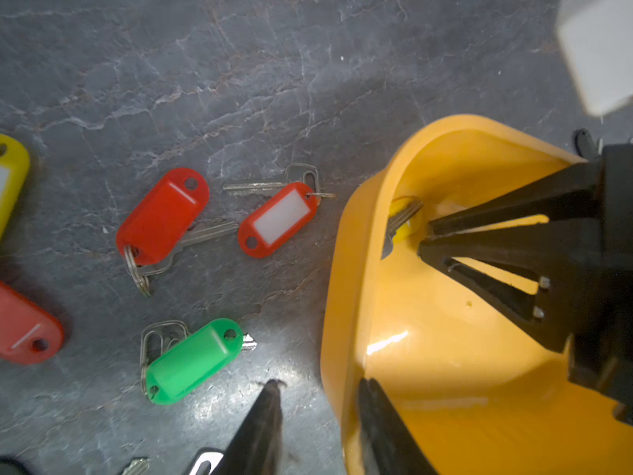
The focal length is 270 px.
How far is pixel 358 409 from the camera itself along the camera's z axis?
8.6 cm

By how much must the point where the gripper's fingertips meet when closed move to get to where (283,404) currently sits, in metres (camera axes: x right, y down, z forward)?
(-0.020, 0.038, 0.056)

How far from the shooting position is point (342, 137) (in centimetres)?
16.2

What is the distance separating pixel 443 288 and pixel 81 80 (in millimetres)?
225

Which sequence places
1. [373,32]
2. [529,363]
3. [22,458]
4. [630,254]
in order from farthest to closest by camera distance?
[529,363]
[373,32]
[22,458]
[630,254]

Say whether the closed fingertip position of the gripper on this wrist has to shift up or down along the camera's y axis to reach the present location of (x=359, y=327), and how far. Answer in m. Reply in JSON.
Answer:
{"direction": "up", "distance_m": 0.021}

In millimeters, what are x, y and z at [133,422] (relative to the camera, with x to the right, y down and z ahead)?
(-86, 82, 126)

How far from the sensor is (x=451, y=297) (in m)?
0.187

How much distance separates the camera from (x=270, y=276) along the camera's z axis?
0.485 feet

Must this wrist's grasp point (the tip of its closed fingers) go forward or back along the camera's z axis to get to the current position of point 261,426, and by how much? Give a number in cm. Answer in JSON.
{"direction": "back", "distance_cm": 2.4}

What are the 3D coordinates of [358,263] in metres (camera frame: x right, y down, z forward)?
(0.015, 0.009, 0.097)

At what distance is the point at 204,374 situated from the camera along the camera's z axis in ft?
0.432

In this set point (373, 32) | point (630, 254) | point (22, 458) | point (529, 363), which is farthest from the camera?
point (529, 363)

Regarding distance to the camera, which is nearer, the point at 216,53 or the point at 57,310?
the point at 57,310

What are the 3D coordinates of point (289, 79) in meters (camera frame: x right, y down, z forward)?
(-0.015, -0.083, 0.150)

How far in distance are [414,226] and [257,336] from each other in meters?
0.116

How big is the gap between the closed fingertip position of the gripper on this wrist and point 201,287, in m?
0.077

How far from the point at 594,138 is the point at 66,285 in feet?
1.361

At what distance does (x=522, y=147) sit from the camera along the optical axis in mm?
122

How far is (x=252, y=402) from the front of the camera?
14.5 cm

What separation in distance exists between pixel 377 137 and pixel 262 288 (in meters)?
0.113

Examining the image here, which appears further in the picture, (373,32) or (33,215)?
(373,32)

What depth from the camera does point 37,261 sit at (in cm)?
11.4

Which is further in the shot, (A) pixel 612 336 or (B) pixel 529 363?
(B) pixel 529 363

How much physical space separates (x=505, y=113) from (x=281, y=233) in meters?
0.203

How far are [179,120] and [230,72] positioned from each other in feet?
0.118

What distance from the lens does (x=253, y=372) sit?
0.145 m
